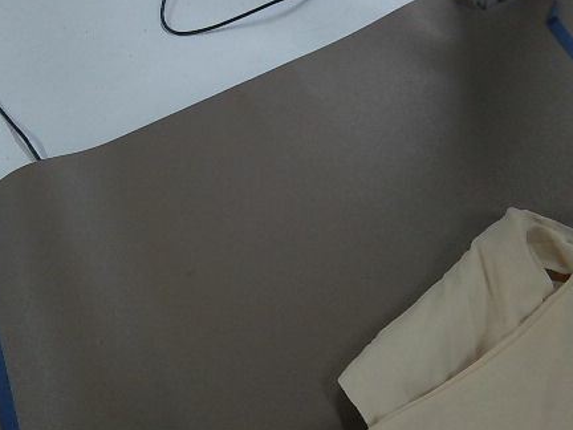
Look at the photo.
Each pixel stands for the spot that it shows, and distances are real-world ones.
line length pixel [259, 88] to pixel [434, 320]	192 mm.
depth at pixel [117, 121]	546 mm.
deeper object, pixel [252, 101] vs pixel [17, 406]	Pixel [252, 101].
pixel [259, 88] vs pixel [434, 320] closest	Pixel [434, 320].
pixel [539, 207] depth from viewpoint	352 mm.
lens-to-pixel [261, 417] distance	311 mm.
